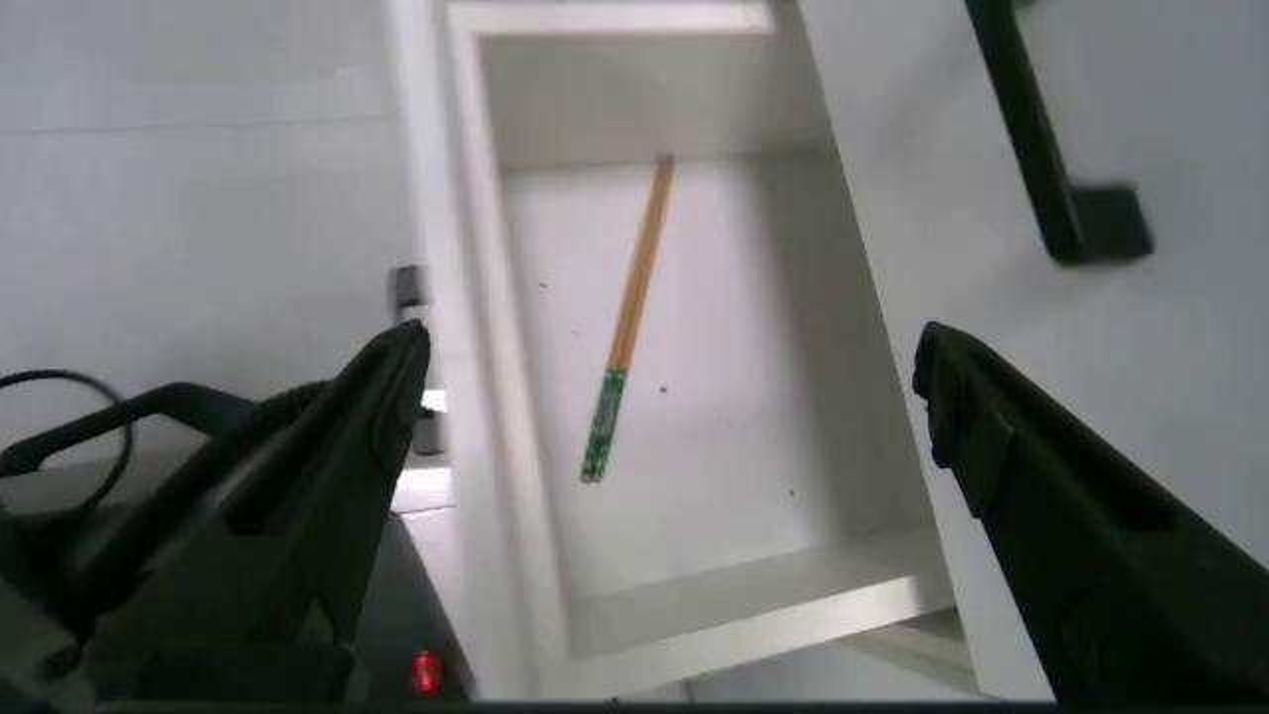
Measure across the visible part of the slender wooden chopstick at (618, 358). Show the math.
Actual size ≈ 22.5 cm
Opposite edges: (590, 480), (667, 156)
Size in the image = √((667 - 590)² + (480 - 156)²) = 333 px
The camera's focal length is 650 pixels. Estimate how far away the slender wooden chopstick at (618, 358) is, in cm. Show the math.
Distance from the camera = focal length × actual size / size in the image = 650 × 22.5 / 333 = 43.9 cm
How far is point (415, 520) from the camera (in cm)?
50.2
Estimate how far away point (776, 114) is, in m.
0.41
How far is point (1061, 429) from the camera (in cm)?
9.1
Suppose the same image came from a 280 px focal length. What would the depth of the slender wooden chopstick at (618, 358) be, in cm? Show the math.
Distance from the camera = focal length × actual size / size in the image = 280 × 22.5 / 333 = 18.9 cm
